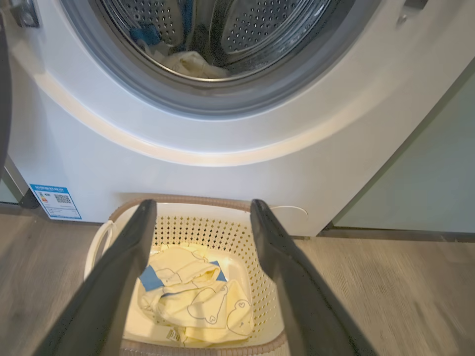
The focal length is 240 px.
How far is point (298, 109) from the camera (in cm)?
33.4
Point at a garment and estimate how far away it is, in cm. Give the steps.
Pixel: (191, 299)
Edges: (169, 324), (222, 274)
Apparent size = √((222 − 169)² + (324 − 274)²) = 73 px
True size ≈ 12.6 cm
Depth = focal length × true size / apparent size = 240 × 12.6 / 73 = 41.4 cm
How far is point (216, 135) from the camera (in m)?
0.370
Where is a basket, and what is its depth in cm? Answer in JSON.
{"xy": [204, 221], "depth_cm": 48.1}
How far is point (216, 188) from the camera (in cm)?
43.4
